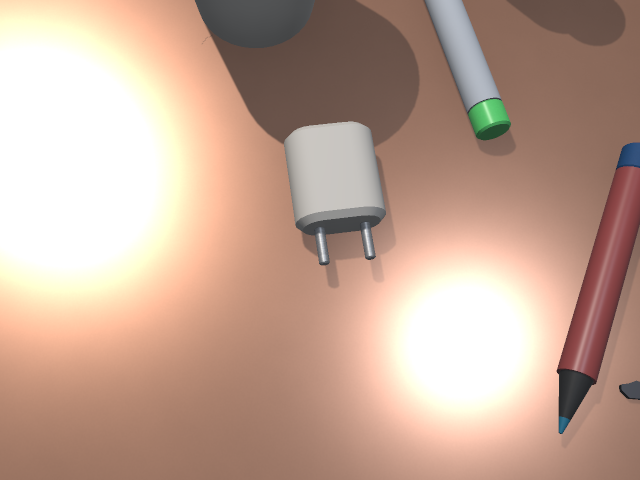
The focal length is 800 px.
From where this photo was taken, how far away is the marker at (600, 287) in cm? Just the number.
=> 32.3
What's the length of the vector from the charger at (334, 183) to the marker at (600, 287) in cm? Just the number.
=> 11.5
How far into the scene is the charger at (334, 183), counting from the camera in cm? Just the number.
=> 32.5
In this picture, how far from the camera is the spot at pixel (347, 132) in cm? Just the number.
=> 33.4
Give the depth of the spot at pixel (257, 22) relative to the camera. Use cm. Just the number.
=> 34.9
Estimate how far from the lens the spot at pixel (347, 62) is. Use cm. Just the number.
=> 37.2
